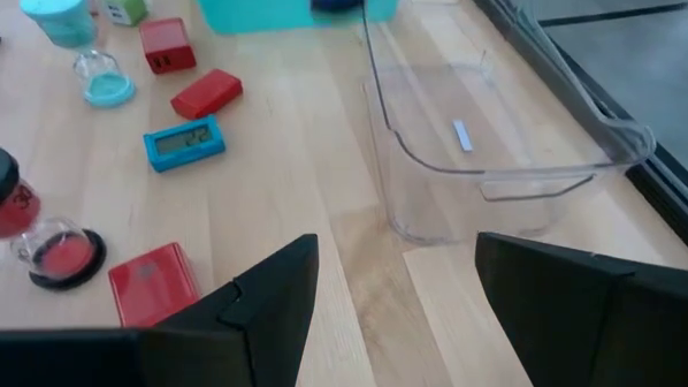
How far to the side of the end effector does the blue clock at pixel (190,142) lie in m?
Left 0.168 m.
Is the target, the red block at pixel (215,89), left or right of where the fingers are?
Left.
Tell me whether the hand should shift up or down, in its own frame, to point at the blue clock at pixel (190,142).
Down.
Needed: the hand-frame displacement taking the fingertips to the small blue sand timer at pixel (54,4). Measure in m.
Left 0.257 m, up 0.087 m, forward 0.227 m.
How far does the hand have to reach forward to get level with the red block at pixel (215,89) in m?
0.281 m.
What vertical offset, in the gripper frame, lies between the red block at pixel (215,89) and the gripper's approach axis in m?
Up 0.016 m.
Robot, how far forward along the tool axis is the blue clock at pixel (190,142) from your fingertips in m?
0.228 m.
